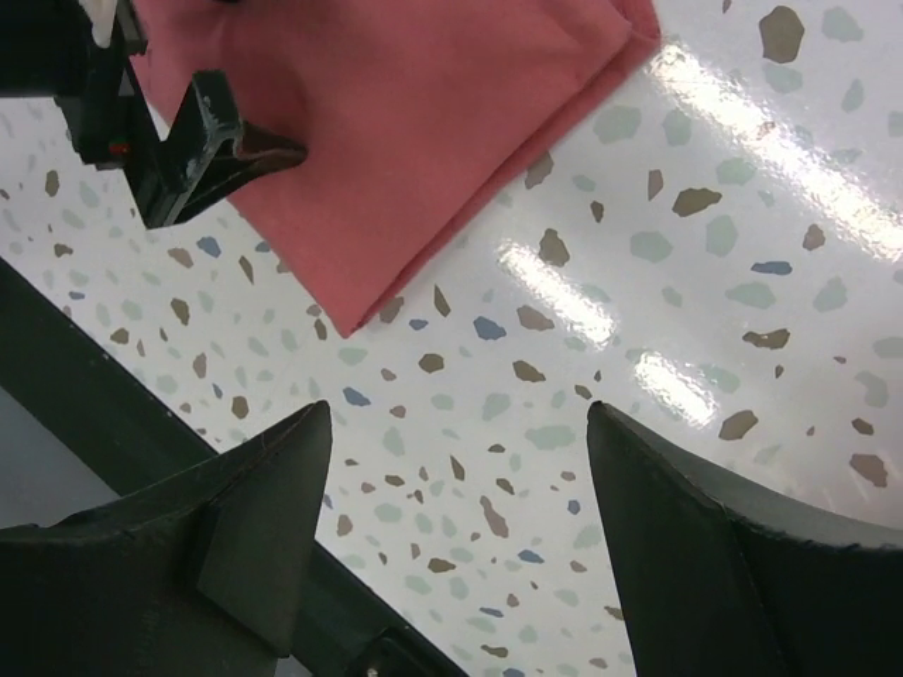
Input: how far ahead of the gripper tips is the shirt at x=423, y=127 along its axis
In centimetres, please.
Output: That'd be 17.1 centimetres.
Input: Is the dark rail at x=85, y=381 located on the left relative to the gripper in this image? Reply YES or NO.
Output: YES
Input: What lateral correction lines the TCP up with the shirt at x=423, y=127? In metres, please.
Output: Something like 0.018 metres to the left.
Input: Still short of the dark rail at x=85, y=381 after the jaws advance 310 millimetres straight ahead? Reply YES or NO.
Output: NO
